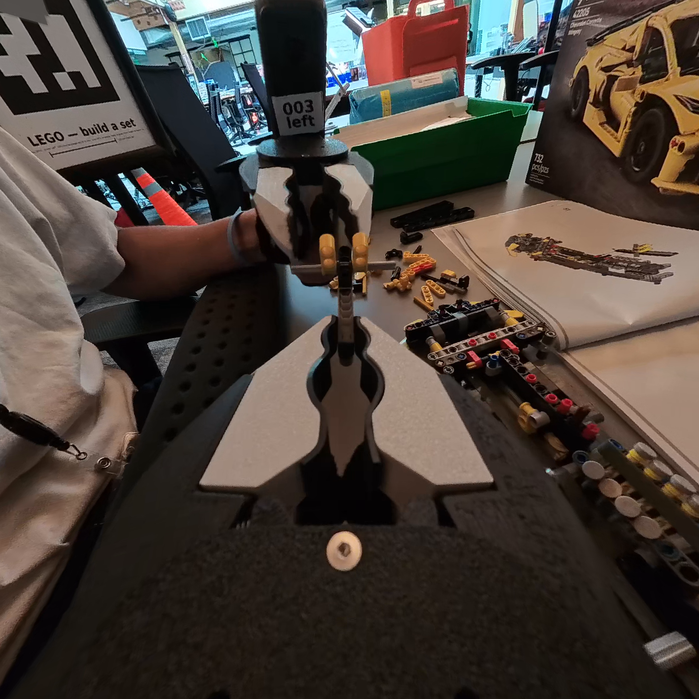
Estimate the distance between the camera and the spot at pixel [479, 475]. Answer in a sentence.

From the look of it, the spot at pixel [479, 475] is 66 millimetres from the camera.

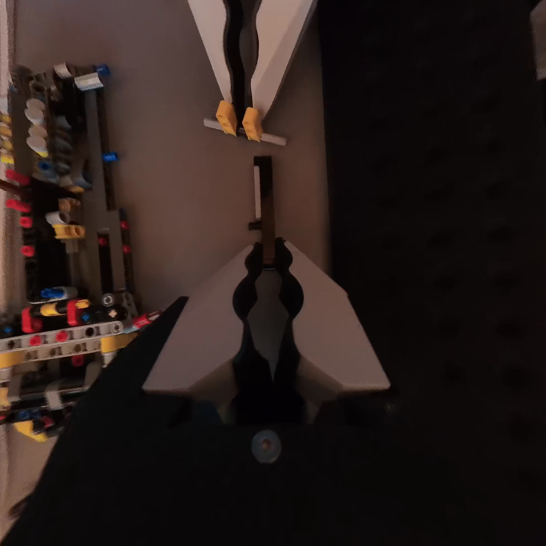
Estimate the distance between the camera and the spot at pixel [363, 379]. Answer in a sentence.

From the look of it, the spot at pixel [363, 379] is 67 millimetres from the camera.

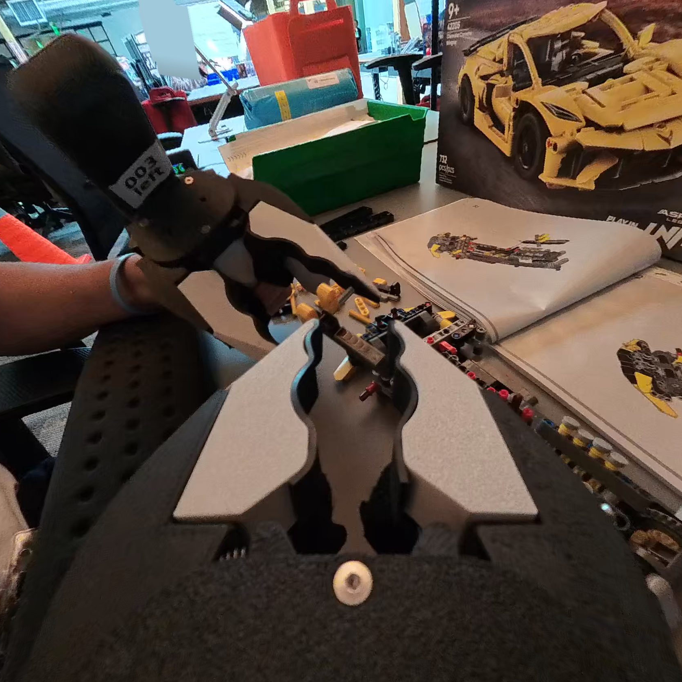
Estimate the distance between the camera and the spot at pixel [641, 524]. Answer in a sentence.

From the look of it, the spot at pixel [641, 524] is 140 millimetres from the camera.

